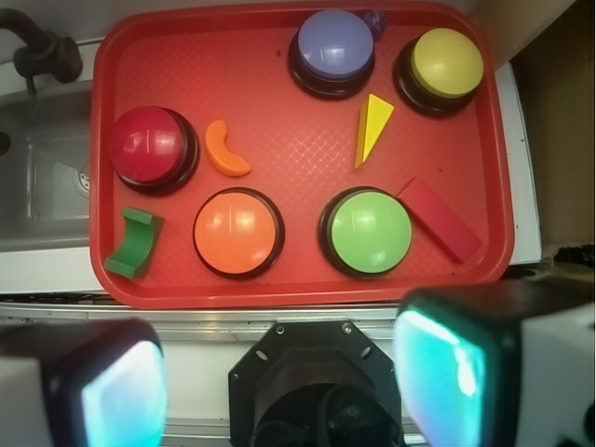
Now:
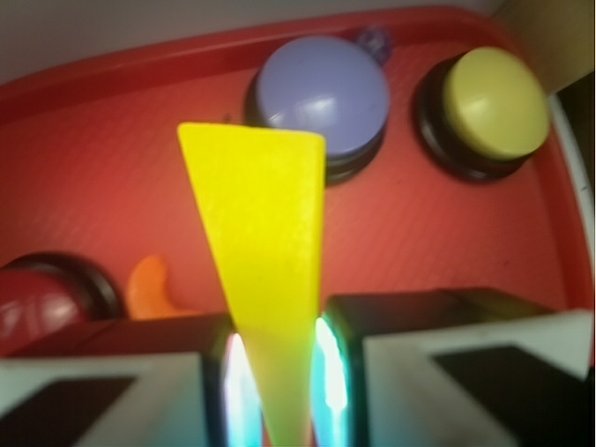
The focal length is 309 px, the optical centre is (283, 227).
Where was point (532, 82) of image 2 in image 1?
[474, 54]
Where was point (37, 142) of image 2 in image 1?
[166, 50]
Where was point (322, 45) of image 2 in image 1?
[339, 15]
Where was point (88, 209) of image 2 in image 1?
[189, 90]
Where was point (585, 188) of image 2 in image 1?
[523, 140]
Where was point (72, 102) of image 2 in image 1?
[190, 30]
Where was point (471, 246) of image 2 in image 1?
[418, 155]
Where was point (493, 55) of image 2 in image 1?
[448, 34]
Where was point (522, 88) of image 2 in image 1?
[464, 55]
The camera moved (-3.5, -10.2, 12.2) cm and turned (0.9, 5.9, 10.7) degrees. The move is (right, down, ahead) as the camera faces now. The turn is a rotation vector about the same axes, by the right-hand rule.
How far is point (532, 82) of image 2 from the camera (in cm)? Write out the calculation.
In image 1: (474, 54)
Lens distortion: too large to triangulate
Depth by eye ≈ 17.7 cm
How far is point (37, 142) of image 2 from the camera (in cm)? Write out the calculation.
In image 1: (166, 50)
Lens distortion: too large to triangulate
Depth by eye ≈ 17.8 cm
